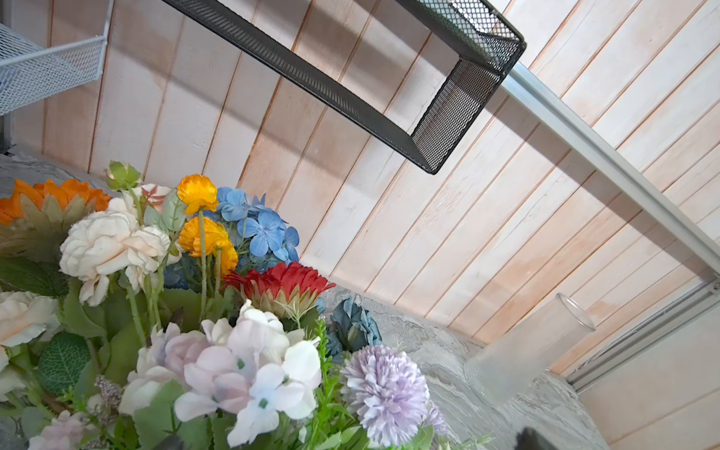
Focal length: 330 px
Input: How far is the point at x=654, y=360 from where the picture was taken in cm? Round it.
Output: The point at x=654, y=360 sits about 74 cm away.
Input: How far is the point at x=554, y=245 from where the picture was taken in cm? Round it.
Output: The point at x=554, y=245 sits about 63 cm away.
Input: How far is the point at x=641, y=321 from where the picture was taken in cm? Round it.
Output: The point at x=641, y=321 sits about 77 cm away.
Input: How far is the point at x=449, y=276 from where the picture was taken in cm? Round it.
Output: The point at x=449, y=276 sits about 64 cm away.
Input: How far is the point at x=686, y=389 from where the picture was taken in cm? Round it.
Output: The point at x=686, y=389 sits about 68 cm away.
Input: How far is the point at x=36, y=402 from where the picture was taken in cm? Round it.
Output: The point at x=36, y=402 sits about 20 cm away.
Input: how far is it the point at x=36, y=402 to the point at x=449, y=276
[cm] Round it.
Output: Roughly 58 cm in a straight line.
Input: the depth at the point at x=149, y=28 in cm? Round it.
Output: Roughly 40 cm.
